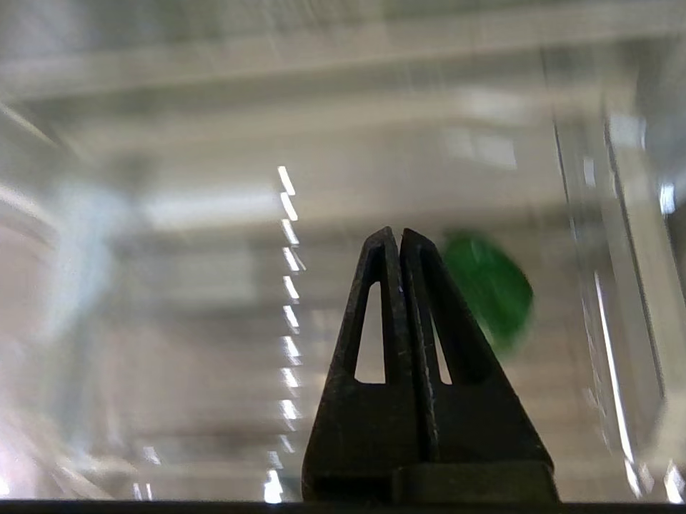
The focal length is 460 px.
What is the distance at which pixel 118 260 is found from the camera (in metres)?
0.388

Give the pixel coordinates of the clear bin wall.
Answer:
(621, 320)

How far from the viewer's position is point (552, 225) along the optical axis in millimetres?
323

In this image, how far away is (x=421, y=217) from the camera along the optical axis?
343mm

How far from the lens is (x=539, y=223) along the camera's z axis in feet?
1.065
